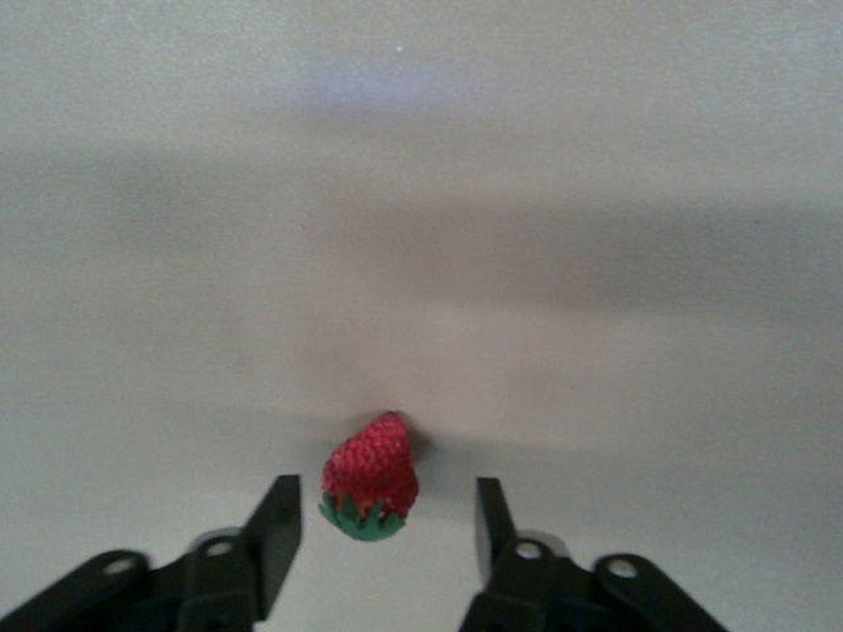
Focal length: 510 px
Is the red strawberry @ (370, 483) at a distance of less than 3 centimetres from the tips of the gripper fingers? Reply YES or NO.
YES
